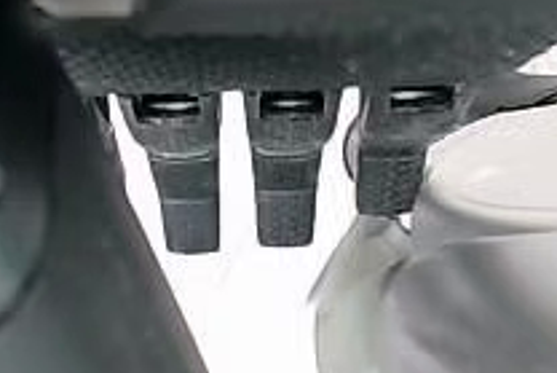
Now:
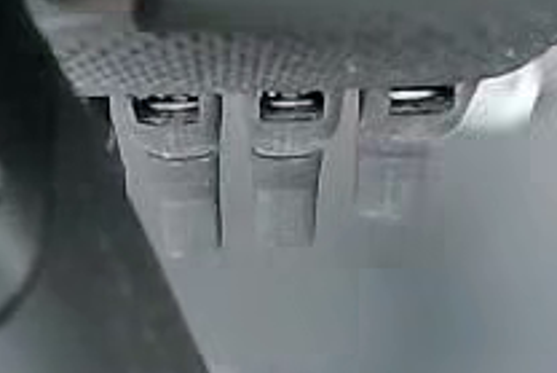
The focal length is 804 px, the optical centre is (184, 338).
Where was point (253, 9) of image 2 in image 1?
on the gripper
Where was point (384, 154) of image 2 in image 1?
moved
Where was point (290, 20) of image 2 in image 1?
on the gripper
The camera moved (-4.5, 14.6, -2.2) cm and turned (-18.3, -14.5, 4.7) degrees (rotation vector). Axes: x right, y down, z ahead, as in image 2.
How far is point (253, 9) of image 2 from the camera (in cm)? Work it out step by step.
In image 1: it moves with the camera, so can't triangulate
Estimated depth ≈ 6.2 cm
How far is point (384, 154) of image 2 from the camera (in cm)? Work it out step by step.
In image 1: it moved, so can't triangulate
Estimated depth ≈ 14.8 cm
